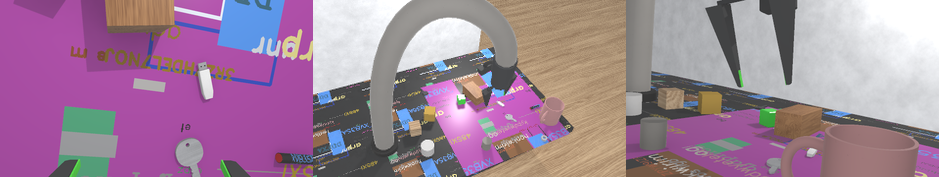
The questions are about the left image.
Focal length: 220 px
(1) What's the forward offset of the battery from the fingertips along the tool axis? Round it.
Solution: About 10 cm
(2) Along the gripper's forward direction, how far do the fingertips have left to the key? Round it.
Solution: About 8 cm
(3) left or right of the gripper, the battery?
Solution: Right
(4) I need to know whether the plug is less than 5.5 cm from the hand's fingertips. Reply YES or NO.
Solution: NO
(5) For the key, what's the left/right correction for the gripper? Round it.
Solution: Right by 4 cm
